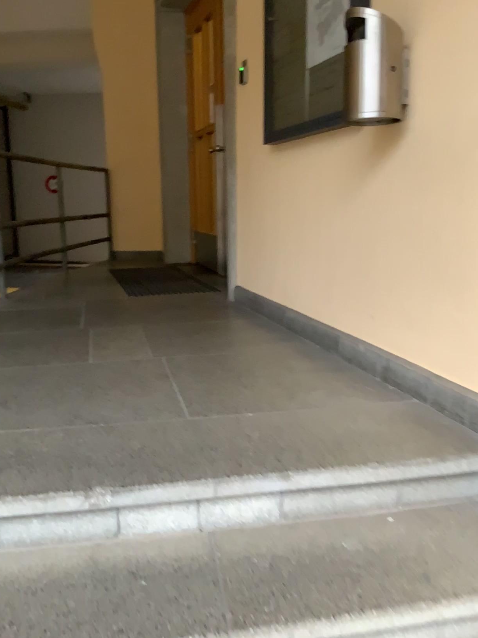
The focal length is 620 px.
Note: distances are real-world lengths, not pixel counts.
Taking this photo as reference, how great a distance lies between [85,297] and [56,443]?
2.43m

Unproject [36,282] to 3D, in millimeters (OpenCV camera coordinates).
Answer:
(-1519, -270, 4673)

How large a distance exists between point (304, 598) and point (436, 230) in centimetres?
112

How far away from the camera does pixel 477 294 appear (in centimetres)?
170

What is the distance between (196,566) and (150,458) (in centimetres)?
32

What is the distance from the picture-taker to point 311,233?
279 cm

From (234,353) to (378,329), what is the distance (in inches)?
24.6

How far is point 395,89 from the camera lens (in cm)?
187

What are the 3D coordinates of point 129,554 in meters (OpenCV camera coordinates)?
(-0.24, 0.52, 1.38)

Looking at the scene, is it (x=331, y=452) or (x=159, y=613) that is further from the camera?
(x=331, y=452)

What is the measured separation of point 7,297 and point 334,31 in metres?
2.67

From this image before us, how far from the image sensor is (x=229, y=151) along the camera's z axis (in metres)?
3.72

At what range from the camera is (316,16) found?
246 centimetres

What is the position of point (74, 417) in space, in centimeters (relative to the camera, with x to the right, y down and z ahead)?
(-49, 29, 184)

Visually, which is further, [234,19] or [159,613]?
[234,19]

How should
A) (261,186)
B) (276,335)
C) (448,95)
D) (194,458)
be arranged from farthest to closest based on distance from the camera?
(261,186) > (276,335) > (448,95) > (194,458)

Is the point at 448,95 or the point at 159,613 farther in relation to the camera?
the point at 448,95

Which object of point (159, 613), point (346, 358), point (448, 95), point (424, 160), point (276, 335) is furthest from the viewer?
point (276, 335)

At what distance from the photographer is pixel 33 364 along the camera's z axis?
7.93 feet

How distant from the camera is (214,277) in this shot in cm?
497

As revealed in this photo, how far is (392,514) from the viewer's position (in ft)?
5.04

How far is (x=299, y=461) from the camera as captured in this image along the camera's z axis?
1.53 meters

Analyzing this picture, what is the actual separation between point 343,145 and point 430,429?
47.8 inches
